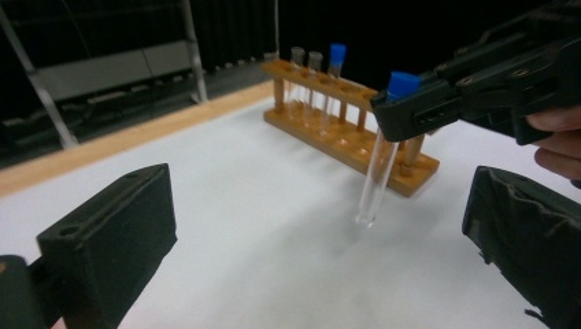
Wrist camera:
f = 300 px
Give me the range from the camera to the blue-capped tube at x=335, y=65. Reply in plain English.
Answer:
The camera is separated from the blue-capped tube at x=335, y=65 by 0.335m.
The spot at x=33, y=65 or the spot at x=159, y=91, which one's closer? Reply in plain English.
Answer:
Of the spot at x=159, y=91 and the spot at x=33, y=65, the camera is closer to the spot at x=33, y=65.
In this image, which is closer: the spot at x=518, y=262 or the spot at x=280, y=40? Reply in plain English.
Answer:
Of the spot at x=518, y=262 and the spot at x=280, y=40, the camera is closer to the spot at x=518, y=262.
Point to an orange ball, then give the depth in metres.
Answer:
This image doesn't seem to have an orange ball in it.
